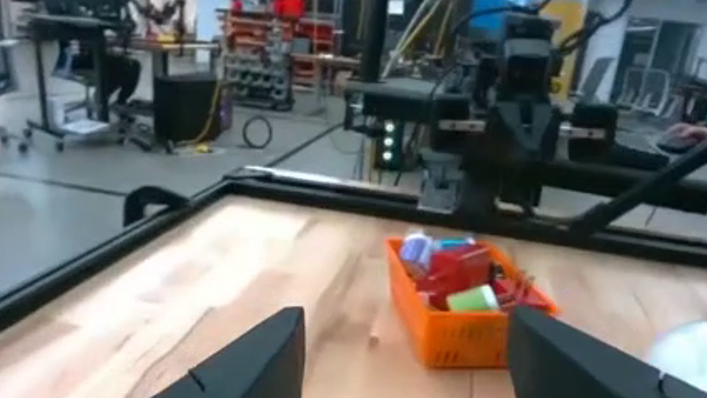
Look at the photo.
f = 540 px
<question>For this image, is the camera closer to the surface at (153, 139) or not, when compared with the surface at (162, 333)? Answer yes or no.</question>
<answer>no</answer>
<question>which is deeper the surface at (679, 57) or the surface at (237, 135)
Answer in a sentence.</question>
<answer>Seen from the camera, of the surface at (679, 57) and the surface at (237, 135) the further one is the surface at (237, 135).</answer>
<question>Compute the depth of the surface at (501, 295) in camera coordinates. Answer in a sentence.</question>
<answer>The distance between the lens and the surface at (501, 295) is 0.42 meters.</answer>
